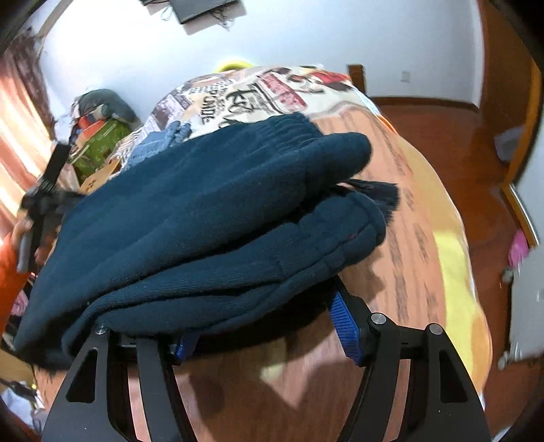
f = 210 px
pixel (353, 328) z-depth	69mm
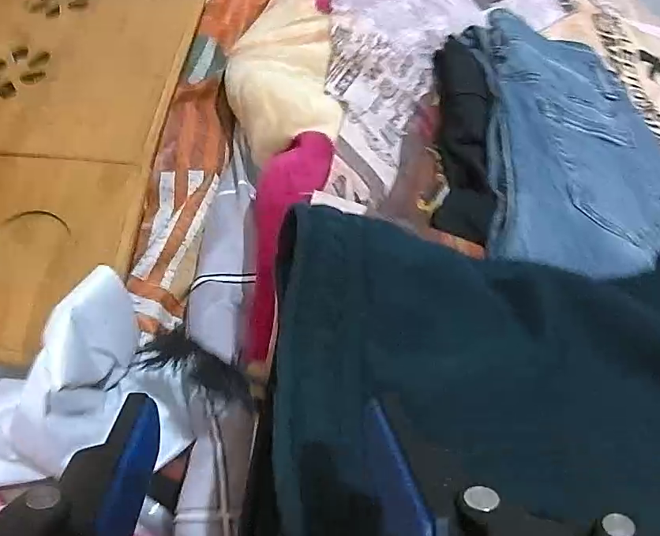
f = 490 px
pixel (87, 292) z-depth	245mm
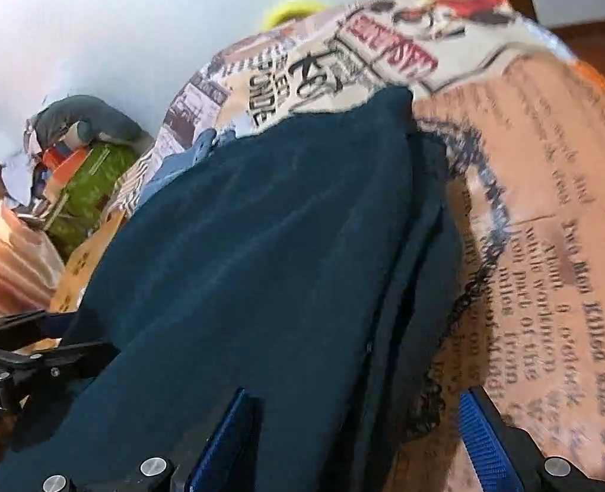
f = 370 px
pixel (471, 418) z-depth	90mm
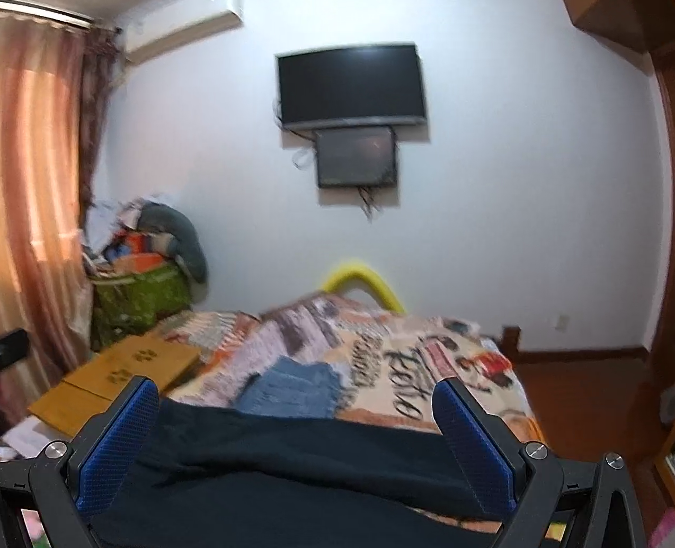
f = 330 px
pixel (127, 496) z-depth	321mm
